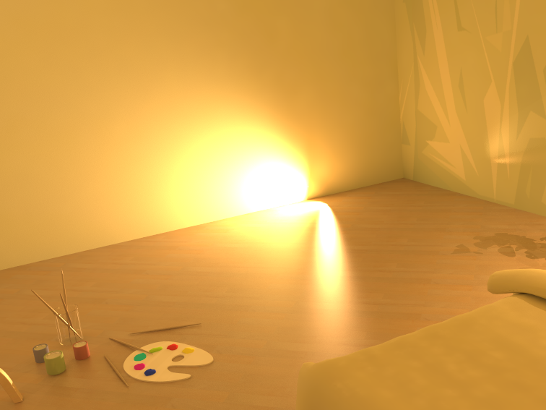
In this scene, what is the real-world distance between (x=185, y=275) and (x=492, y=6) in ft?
8.03

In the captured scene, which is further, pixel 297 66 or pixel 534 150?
pixel 297 66

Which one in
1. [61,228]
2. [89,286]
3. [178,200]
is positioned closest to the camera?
[89,286]

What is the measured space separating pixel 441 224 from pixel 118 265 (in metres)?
1.96

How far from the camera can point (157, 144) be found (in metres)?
4.21

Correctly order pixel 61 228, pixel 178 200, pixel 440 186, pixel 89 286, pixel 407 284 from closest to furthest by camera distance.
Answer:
pixel 407 284 → pixel 89 286 → pixel 61 228 → pixel 178 200 → pixel 440 186

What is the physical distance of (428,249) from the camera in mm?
3502

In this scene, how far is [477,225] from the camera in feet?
12.5

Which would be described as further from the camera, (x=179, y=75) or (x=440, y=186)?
(x=440, y=186)

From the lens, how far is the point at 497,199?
13.7ft

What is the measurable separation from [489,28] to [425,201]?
3.97ft

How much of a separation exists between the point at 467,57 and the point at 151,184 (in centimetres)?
224

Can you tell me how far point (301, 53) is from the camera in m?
4.51

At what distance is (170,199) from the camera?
4.32 m

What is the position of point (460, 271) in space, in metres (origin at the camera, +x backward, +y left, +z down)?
(-3.16, -0.94, 0.33)

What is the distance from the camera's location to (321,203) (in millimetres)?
4635

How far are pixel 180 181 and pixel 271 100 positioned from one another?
0.85m

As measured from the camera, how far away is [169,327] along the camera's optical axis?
9.52 ft

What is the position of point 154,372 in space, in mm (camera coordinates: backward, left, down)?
(-2531, 460, 652)

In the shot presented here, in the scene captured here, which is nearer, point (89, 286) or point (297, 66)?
point (89, 286)

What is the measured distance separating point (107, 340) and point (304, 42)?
2.57 meters

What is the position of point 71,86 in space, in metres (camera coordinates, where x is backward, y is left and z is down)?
(-3.92, 1.21, -0.71)

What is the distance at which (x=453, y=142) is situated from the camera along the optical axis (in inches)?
176
